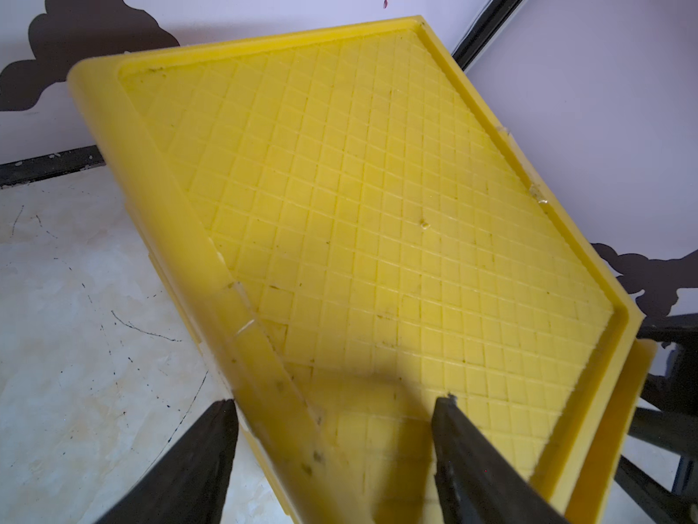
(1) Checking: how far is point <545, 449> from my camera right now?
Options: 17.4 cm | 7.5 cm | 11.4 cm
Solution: 11.4 cm
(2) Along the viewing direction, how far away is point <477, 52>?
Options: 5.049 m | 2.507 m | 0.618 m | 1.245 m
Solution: 0.618 m
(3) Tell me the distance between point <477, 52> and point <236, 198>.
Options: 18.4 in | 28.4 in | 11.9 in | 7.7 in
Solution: 28.4 in
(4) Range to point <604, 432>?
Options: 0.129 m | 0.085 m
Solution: 0.129 m
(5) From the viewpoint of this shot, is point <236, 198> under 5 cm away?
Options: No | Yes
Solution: No
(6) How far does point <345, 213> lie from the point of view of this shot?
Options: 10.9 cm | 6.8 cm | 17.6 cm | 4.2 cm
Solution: 10.9 cm
